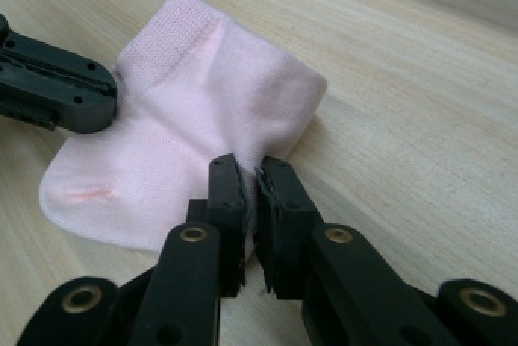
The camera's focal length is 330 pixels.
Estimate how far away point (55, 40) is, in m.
0.188
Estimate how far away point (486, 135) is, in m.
0.100
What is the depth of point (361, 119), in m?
0.114
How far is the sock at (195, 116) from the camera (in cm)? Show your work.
Real size: about 7.5 cm
Endpoints: (112, 243), (250, 34)
Size in pixels = sqrt((250 - 112)^2 + (243 - 34)^2) = 250 px
Distance from the camera = focal length * real size / size in pixels = 330 * 7.5 / 250 = 9.9 cm
